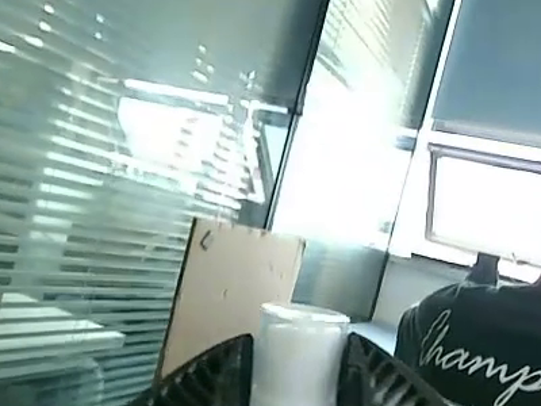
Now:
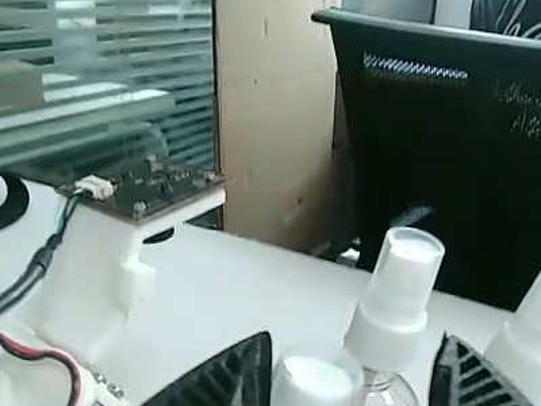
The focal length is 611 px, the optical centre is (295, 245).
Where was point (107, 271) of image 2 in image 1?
out of view
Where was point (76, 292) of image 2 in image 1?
out of view
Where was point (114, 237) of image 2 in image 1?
out of view
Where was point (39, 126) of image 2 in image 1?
out of view
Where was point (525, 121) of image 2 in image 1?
out of view
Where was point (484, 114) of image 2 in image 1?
out of view
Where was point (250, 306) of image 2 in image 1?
out of view
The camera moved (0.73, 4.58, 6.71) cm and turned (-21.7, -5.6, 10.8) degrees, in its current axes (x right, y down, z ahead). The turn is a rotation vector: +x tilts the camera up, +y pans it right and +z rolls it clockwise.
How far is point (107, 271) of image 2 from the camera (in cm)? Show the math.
Match in image 1: out of view, so can't triangulate
Depth by eye ≈ 16.4 cm
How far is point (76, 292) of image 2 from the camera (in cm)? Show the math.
Match in image 1: out of view, so can't triangulate
Depth by eye ≈ 16.8 cm
